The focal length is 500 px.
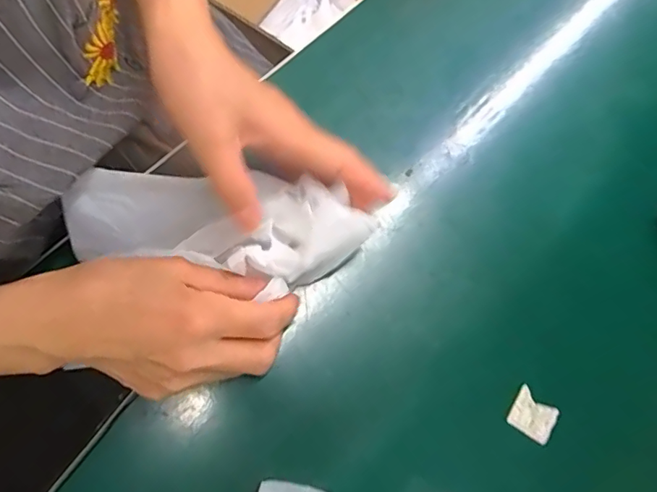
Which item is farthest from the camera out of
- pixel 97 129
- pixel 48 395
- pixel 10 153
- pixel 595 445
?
pixel 595 445

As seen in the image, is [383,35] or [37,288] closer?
[37,288]

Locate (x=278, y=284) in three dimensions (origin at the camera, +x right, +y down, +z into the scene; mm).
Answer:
(-30, 23, 299)

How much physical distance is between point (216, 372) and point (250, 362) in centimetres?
1.9

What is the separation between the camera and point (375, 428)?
66.3 cm

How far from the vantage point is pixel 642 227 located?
1.847 feet

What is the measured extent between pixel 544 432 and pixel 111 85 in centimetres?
35.2

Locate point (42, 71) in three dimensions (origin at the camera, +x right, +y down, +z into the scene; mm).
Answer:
(-140, -86, 244)

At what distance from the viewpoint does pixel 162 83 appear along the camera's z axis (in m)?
0.253

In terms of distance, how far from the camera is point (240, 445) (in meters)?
0.649

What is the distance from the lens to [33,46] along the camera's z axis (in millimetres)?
227

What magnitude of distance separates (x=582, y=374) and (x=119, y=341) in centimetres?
55.2

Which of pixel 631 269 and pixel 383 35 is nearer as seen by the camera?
pixel 383 35

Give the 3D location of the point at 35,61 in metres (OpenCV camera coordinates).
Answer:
(-0.139, -0.087, 0.236)

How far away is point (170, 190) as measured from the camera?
0.949ft

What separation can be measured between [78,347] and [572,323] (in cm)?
55.9

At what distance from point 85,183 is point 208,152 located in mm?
82

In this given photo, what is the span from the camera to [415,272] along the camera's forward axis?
780mm

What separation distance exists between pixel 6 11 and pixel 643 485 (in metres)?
0.664

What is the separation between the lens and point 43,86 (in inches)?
9.87

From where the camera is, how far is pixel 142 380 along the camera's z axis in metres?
0.267

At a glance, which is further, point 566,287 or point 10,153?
point 566,287

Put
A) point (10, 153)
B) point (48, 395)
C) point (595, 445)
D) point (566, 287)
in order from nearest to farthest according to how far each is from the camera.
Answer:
point (10, 153), point (48, 395), point (595, 445), point (566, 287)
